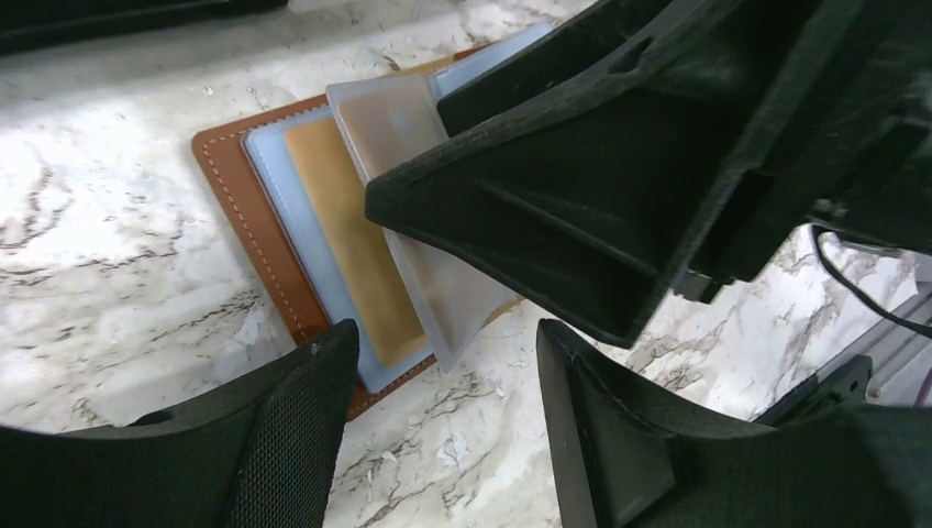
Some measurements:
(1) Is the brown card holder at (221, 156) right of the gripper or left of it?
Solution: Left
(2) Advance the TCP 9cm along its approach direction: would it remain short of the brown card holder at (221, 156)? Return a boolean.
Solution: False
